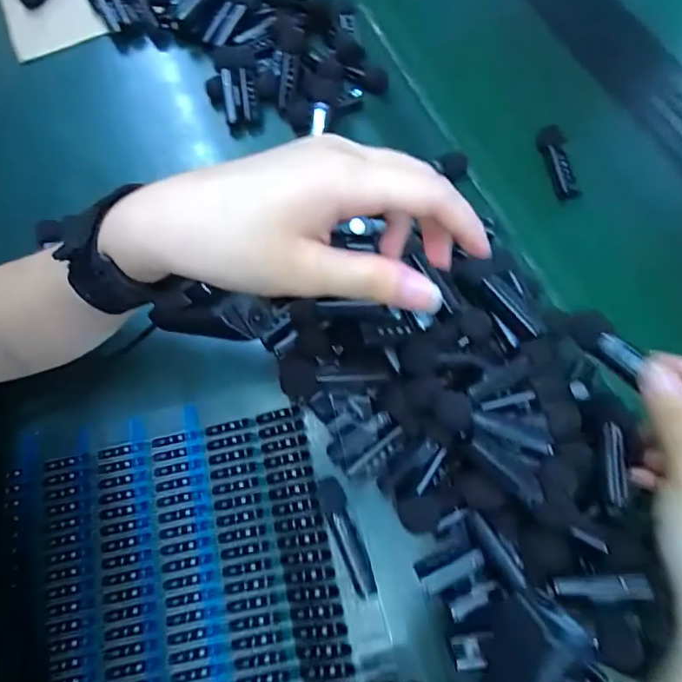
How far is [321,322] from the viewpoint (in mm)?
338

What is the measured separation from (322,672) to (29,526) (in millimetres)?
196

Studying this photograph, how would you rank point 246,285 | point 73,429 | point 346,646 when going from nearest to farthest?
point 246,285
point 346,646
point 73,429

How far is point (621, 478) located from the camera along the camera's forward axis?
30.8cm

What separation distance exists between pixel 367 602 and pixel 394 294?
20.0 cm

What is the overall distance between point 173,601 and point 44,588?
79 millimetres

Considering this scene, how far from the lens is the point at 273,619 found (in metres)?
0.313

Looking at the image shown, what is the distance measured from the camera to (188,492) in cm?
32.7

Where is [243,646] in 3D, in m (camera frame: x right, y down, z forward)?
(-0.059, 0.168, 0.311)

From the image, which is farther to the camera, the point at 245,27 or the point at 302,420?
the point at 245,27

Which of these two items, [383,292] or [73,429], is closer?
[383,292]

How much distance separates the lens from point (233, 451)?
1.084 ft

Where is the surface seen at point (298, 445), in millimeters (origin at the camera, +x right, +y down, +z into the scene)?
(-29, 60, 318)

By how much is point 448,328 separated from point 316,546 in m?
0.152

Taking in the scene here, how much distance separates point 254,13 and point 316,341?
31.7 centimetres

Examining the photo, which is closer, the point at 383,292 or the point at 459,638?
the point at 383,292

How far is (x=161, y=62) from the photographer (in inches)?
16.69

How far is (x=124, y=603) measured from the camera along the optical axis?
31.2 centimetres

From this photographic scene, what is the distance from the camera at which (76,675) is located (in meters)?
0.303

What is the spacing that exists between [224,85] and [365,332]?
0.808 feet

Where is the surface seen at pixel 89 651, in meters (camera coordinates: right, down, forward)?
(-0.148, 0.174, 0.306)

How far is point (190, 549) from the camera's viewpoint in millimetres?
320

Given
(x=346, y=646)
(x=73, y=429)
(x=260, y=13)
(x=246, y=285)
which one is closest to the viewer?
(x=246, y=285)
